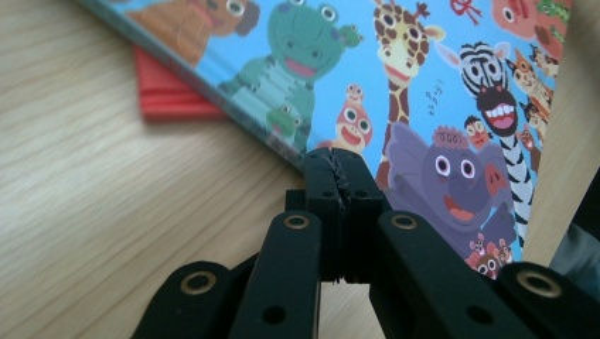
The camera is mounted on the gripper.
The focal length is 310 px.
(1) How far back from the lens is the point at (212,235)? Give it in inches. Format: JSON
Solution: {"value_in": 4.2}
(2) Checking: how far is the point at (212,235) from the red book at (166,96)? Give it in inches. Format: JSON
Solution: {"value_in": 1.9}
(3) Please report the distance between the lens and the red book at (166,96). Give it in inches. Format: JSON
Solution: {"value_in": 3.9}
